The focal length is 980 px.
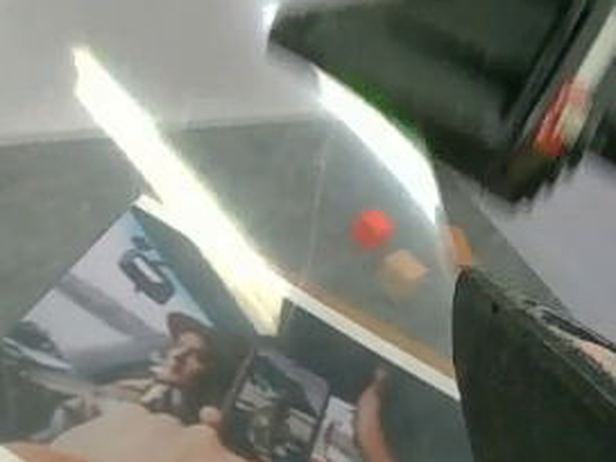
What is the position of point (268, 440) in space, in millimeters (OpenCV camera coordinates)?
(-31, 149, 709)

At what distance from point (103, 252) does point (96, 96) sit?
0.590ft

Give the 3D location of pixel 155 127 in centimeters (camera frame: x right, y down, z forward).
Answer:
(-14.8, -9.8, 92.1)

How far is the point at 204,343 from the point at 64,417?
134mm

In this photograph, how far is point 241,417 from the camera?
712mm

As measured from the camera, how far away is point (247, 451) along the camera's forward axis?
69.3 cm

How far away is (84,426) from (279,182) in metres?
0.352

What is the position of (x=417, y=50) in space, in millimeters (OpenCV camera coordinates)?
(32, -56, 305)

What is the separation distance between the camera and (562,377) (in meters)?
0.111

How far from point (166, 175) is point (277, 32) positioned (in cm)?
58.2

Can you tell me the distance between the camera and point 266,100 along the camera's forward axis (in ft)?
3.318

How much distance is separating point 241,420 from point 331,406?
3.13 inches

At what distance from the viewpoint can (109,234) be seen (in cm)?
78.7

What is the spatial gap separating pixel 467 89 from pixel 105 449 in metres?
0.434

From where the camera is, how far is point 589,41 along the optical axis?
0.930 feet

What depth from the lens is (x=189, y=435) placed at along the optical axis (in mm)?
682

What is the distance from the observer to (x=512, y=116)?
0.290 metres

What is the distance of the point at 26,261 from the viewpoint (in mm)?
738
